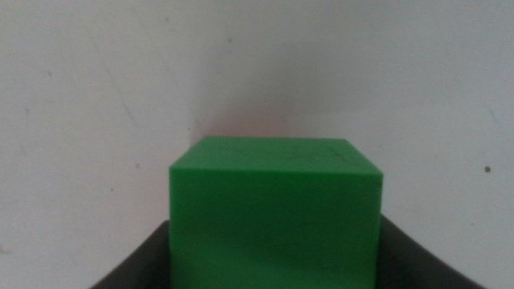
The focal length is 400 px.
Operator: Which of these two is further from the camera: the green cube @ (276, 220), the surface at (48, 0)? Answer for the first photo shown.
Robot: the surface at (48, 0)
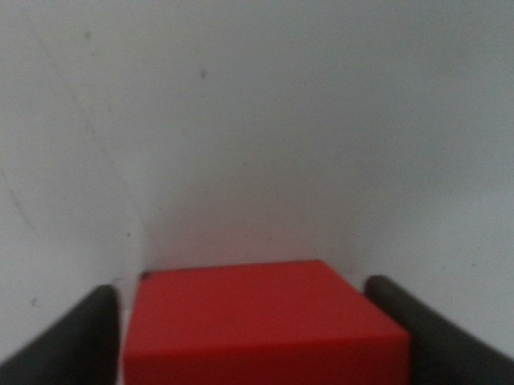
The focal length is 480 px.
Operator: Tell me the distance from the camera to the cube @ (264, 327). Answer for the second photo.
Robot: The camera is 97 mm from the cube @ (264, 327).
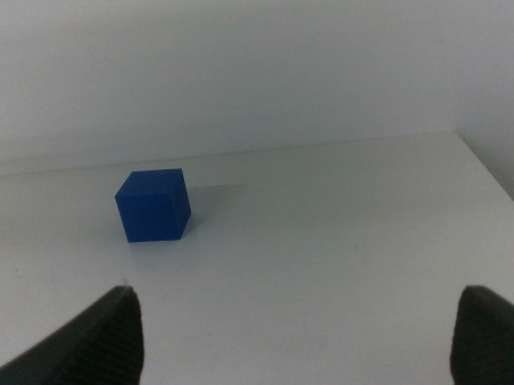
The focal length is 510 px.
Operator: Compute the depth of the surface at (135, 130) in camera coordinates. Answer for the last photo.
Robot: It's 661 mm away.
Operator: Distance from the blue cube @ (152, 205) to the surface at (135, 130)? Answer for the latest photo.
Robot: I'd say 220 mm.
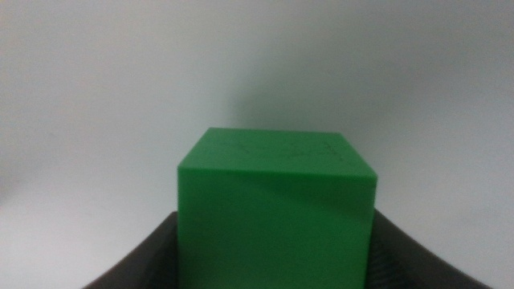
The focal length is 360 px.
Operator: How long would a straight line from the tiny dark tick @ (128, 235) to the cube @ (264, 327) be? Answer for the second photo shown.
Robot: About 51 mm apart.
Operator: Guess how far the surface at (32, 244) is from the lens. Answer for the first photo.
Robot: Somewhere near 186 mm.
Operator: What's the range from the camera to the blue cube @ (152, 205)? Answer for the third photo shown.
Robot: The blue cube @ (152, 205) sits about 470 mm away.
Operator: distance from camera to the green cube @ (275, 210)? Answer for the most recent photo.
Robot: I'd say 97 mm.
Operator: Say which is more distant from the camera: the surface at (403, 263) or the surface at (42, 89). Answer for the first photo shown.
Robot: The surface at (42, 89) is deeper.
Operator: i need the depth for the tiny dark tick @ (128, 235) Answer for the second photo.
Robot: Around 129 mm.
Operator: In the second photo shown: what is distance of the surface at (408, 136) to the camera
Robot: Looks like 146 mm.
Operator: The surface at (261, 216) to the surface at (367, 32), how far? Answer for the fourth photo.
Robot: Just about 88 mm.
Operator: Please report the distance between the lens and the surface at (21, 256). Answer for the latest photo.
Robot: Looks like 174 mm.
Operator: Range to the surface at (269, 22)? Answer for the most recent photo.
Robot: I'd estimate 141 mm.
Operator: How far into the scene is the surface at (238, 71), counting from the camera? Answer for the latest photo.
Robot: Estimated at 147 mm.
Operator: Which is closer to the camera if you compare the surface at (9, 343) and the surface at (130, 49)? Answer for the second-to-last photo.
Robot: The surface at (9, 343) is in front.
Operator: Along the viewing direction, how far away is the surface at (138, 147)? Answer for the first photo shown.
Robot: Maybe 188 mm.
